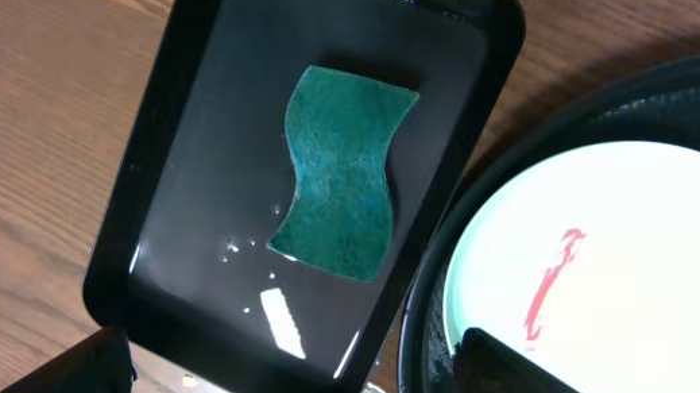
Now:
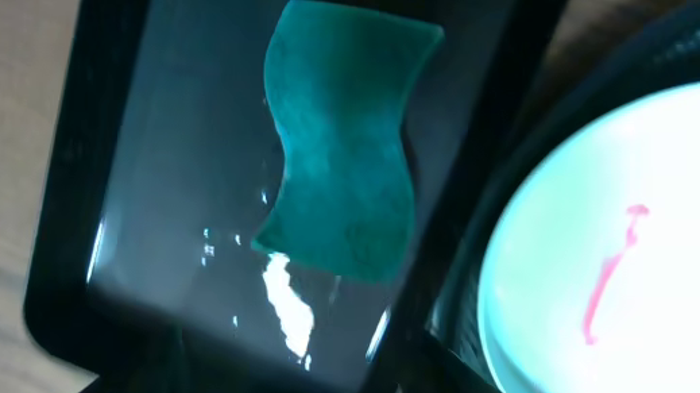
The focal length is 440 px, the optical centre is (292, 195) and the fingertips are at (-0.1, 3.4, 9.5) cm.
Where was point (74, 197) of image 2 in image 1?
[129, 205]
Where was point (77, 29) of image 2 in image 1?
[149, 81]
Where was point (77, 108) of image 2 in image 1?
[142, 135]
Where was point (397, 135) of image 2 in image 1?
[382, 170]
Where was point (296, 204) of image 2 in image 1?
[302, 217]
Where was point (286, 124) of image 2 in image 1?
[299, 156]
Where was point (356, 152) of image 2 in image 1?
[351, 180]
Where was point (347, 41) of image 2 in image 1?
[348, 98]
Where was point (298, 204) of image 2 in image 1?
[304, 217]
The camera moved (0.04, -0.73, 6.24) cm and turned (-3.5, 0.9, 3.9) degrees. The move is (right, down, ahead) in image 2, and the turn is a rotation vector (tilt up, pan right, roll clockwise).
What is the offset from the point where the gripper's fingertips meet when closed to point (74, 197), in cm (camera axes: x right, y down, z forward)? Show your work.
Match in image 1: (129, 205)
Lens distortion: small
Without the rotation = (129, 205) rotated by (3.5, -0.9, -3.9) degrees = (121, 189)
Parallax in x = 121 - 74 = 47 px
Pixels from centre = 121 - 292 = -171 px
Depth = (focal length * move right - pixels from centre * move ahead) / parallax = (440 * 0.04 - (-171) * 6.24) / 47 = (17.6 - (-1067.04)) / 47 = 1084.64 / 47 = 23.1 cm
Right of the camera = (x - centre x) * depth / focal length = (74 - 292) * 23.1 / 440 = -11.4 cm
Down from the camera = (y - centre y) * depth / focal length = (197 - 195) * 23.1 / 440 = 0.1 cm
Offset = (right, down, depth) - fingertips = (-11.4, 0.1, 23.1) - (-0.1, 3.4, 9.5) = (-11.3, -3.3, 13.6) cm
Between the fingers? no
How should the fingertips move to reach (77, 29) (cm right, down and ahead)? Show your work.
Match in image 1: (149, 81)
Lens distortion: small
Without the rotation = (149, 81) rotated by (3.5, -0.9, -3.9) degrees = (130, 62)
Parallax in x = 130 - 77 = 53 px
Pixels from centre = 130 - 292 = -162 px
Depth = (focal length * move right - pixels from centre * move ahead) / parallax = (440 * 0.04 - (-162) * 6.24) / 53 = (17.6 - (-1010.88)) / 53 = 1028.48 / 53 = 19.4 cm
Right of the camera = (x - centre x) * depth / focal length = (77 - 292) * 19.4 / 440 = -9.5 cm
Down from the camera = (y - centre y) * depth / focal length = (29 - 195) * 19.4 / 440 = -7.3 cm
Offset = (right, down, depth) - fingertips = (-9.5, -7.3, 19.4) - (-0.1, 3.4, 9.5) = (-9.4, -10.7, 9.9) cm
Between the fingers? no
